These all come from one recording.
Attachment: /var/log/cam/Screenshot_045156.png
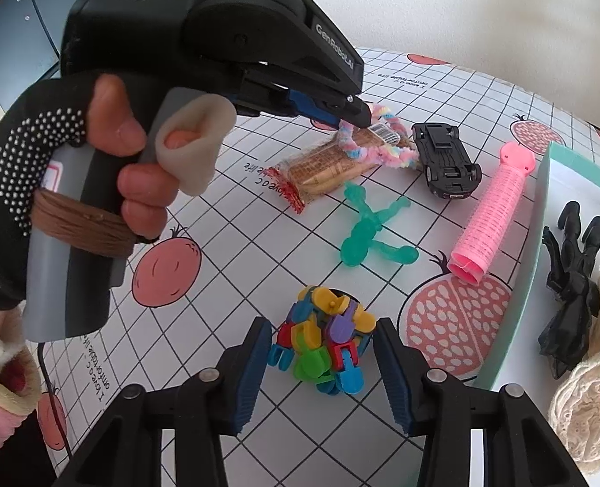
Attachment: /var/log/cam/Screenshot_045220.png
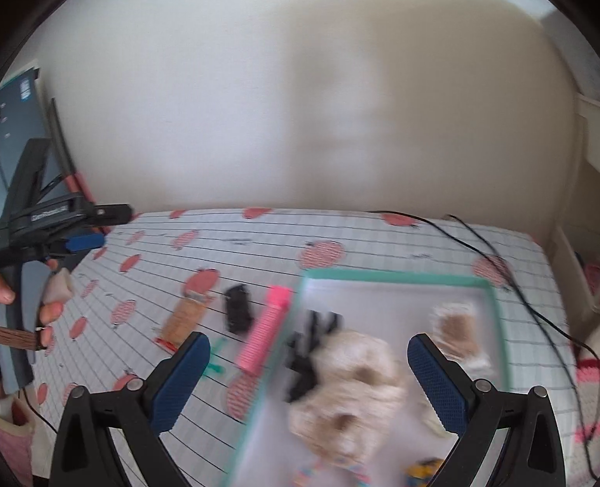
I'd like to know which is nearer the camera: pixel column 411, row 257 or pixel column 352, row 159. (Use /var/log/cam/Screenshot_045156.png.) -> pixel column 411, row 257
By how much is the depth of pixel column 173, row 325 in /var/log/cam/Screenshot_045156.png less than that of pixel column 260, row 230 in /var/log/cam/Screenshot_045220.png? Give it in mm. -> 281 mm
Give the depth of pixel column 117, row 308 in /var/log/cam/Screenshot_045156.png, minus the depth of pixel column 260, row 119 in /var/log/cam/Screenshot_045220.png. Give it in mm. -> -265 mm
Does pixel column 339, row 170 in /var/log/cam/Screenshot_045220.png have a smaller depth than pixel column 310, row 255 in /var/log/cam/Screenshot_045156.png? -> nope
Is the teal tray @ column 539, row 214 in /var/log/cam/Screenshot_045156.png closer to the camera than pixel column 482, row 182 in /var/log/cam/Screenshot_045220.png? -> yep
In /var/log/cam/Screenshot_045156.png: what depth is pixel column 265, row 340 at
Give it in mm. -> 100 mm
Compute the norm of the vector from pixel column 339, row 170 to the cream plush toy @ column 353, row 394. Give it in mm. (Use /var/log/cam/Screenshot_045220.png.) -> 404 mm
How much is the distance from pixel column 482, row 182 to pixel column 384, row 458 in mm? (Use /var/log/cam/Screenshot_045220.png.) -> 440 mm
